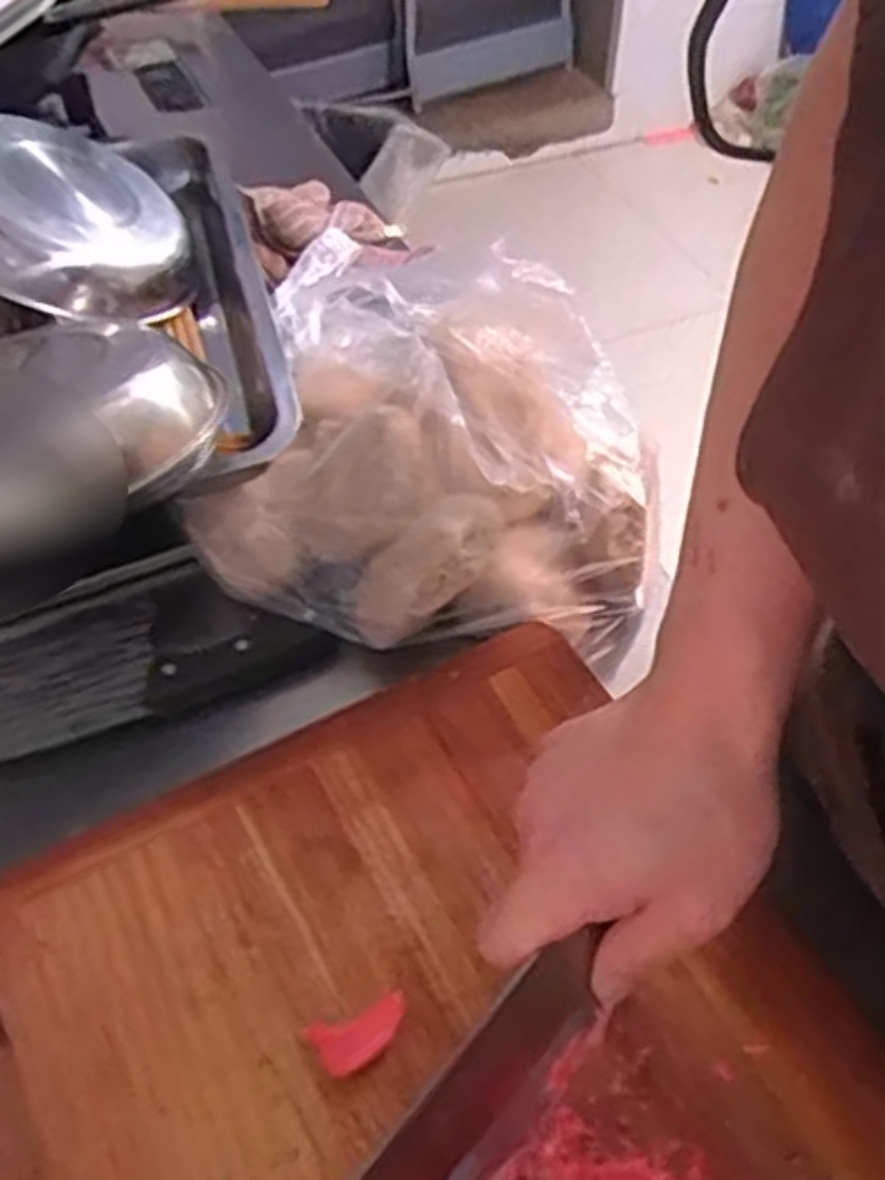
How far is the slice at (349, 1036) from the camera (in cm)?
41.7
